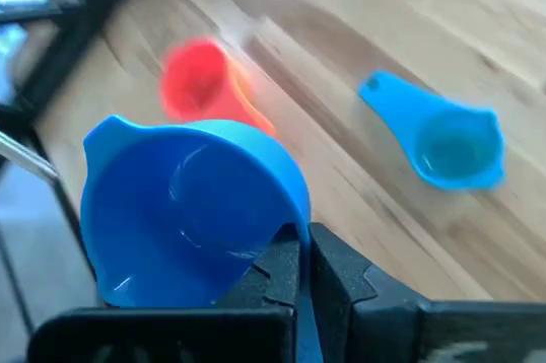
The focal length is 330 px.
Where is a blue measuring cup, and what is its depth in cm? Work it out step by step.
Location: (447, 133)
Opposite edges: (416, 172), (443, 98)
Span in pixels = √((443 - 416)² + (172 - 98)²) = 79 px
Actual span ≈ 5.9 cm
Distance = focal length · actual span / span in pixels = 330 · 5.9 / 79 = 24.6 cm
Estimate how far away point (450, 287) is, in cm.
25.2
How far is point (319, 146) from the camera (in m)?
0.314
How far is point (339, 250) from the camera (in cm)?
8.3
